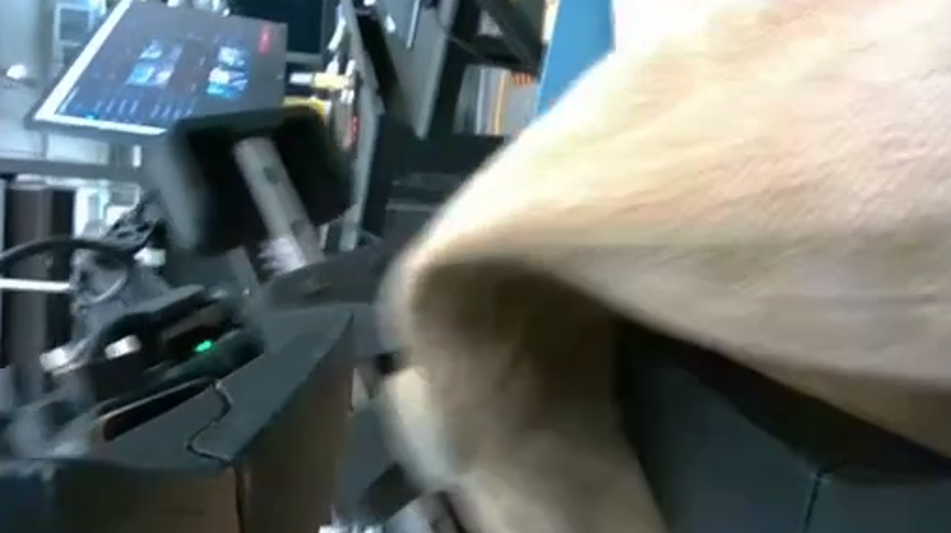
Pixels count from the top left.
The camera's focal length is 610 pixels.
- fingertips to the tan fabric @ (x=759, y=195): 6 cm
